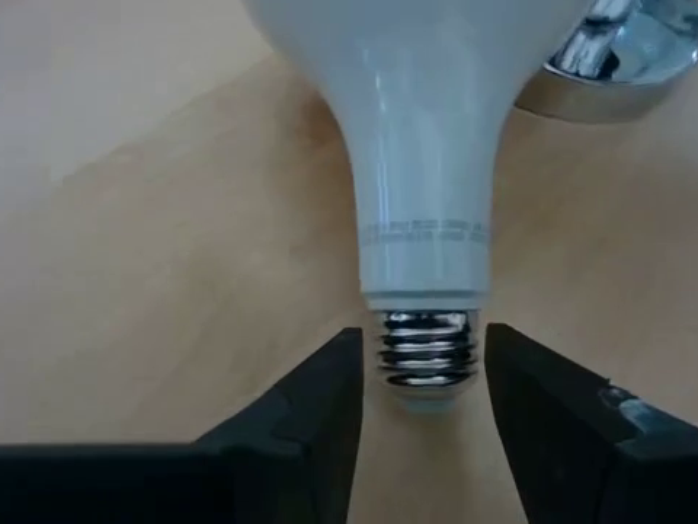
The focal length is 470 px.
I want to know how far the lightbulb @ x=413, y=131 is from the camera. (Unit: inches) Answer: 4.0 inches
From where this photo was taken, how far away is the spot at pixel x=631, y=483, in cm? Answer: 5.3 centimetres
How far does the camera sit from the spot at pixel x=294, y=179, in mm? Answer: 145 millimetres
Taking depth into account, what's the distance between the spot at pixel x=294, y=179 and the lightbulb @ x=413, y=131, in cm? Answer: 5.3 centimetres
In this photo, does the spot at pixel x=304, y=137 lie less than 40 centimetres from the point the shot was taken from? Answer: yes
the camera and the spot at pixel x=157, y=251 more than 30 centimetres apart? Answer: no
